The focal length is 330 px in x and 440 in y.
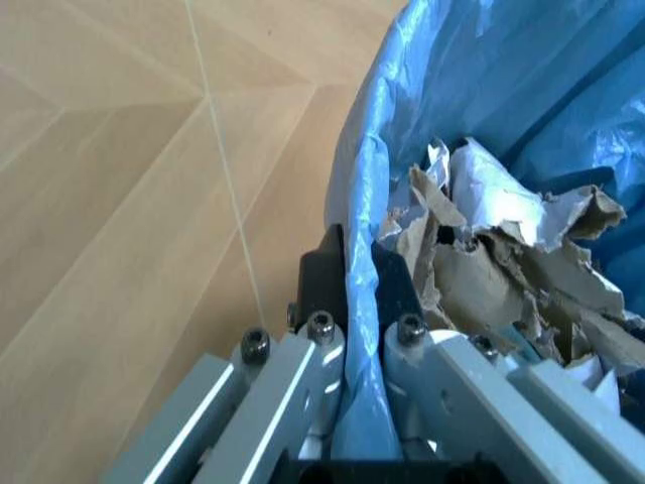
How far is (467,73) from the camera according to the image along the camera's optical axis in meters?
0.19

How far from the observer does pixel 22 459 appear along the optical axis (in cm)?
30.8

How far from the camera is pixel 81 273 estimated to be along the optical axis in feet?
1.26

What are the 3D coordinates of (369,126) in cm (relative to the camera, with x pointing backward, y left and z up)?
(-12.9, -2.0, 3.4)

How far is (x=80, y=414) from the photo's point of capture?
0.33 m

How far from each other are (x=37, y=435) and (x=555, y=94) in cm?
48.7

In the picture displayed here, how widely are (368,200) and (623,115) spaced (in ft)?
0.59

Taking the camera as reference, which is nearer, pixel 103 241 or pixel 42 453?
pixel 42 453

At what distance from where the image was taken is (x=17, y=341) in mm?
343

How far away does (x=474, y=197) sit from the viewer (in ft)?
0.67

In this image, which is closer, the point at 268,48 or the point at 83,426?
the point at 83,426

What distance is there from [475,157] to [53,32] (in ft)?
2.07

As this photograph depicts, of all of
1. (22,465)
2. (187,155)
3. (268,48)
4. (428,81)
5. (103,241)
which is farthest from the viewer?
(268,48)

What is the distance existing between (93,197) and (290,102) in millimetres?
324

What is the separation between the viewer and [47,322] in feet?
1.17

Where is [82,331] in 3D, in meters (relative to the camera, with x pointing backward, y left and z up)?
(-0.361, 0.266, -0.075)

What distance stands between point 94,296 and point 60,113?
0.23 metres

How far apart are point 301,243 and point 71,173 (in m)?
0.31

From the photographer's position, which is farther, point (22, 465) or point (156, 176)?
point (156, 176)

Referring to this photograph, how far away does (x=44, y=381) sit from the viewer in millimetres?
335

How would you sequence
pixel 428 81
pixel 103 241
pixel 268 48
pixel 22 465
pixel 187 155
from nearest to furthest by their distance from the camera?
pixel 428 81, pixel 22 465, pixel 103 241, pixel 187 155, pixel 268 48

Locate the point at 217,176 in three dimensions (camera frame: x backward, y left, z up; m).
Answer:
(-0.482, 0.151, 0.072)

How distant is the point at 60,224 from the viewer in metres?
0.40
